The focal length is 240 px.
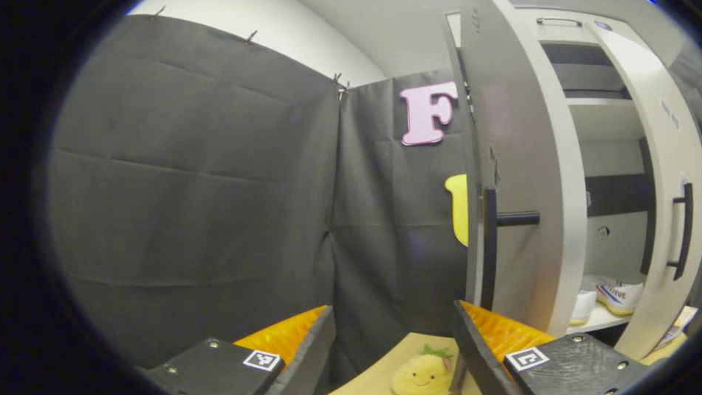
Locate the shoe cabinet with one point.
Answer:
[608,123]

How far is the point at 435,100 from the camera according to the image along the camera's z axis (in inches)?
38.00

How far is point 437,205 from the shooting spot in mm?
876

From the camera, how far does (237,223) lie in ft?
2.653

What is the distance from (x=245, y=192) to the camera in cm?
84.9

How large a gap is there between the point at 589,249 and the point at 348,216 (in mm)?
969

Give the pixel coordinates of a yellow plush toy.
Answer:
[425, 375]

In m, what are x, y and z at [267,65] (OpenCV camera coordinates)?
(-0.454, -0.733, 0.955)

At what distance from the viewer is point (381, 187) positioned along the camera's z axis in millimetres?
1032

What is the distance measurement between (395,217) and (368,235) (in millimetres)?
154

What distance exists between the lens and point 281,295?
2.844 ft

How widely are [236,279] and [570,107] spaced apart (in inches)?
42.24

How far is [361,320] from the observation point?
1027 mm

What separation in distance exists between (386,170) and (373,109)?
40.7 cm

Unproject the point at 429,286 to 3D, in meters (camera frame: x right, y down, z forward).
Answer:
(0.307, 0.418, 0.860)

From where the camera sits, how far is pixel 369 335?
3.309ft

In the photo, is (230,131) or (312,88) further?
(312,88)

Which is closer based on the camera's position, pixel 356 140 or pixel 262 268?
pixel 262 268
